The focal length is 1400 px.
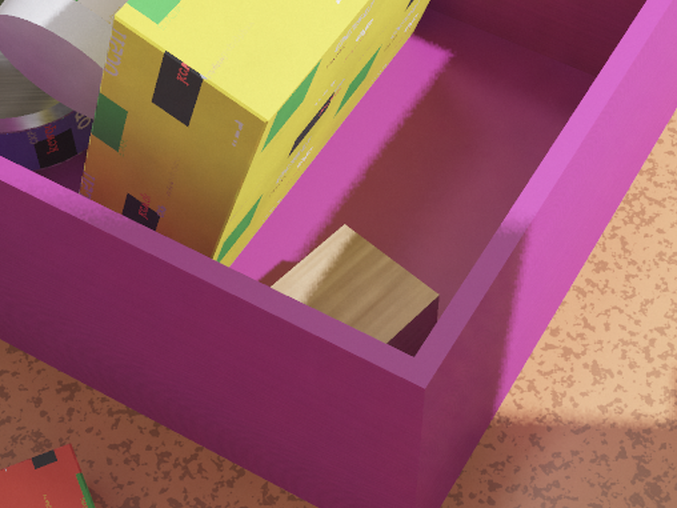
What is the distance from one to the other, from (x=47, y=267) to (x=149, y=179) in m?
0.047

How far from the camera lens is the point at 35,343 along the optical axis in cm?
55.1

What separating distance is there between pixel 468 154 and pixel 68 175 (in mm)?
176

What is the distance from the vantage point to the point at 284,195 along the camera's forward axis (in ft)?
1.980

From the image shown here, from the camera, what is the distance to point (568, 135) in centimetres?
47.2

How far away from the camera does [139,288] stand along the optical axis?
46.7 centimetres

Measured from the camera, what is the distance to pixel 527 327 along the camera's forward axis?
0.527m

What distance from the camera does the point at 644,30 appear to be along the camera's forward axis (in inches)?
19.75

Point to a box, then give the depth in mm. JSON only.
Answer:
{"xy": [252, 64], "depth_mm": 444}

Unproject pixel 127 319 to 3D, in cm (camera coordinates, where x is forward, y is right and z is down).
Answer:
(49.0, -7.3, 2.3)

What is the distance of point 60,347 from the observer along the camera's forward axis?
541 mm

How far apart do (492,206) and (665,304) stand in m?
0.086

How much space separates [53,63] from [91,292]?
100 millimetres

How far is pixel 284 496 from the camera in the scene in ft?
1.725

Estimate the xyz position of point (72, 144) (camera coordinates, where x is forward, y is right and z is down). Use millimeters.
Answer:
(609, -114, -47)
